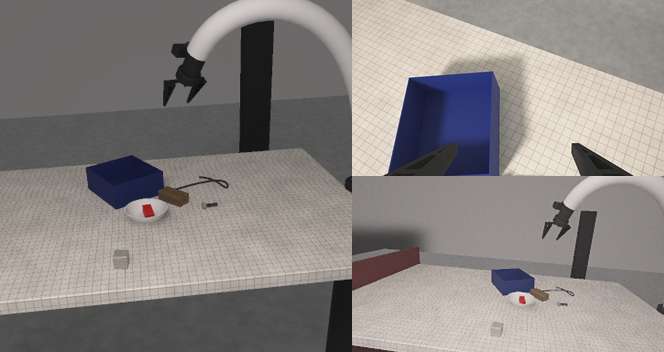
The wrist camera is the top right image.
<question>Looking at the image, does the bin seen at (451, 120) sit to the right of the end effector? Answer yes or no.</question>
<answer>No.</answer>
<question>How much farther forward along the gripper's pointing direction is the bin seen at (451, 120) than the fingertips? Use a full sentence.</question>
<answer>Projected onto the approach axis, the distance from the fingertips to the bin seen at (451, 120) comes to 259 mm.</answer>
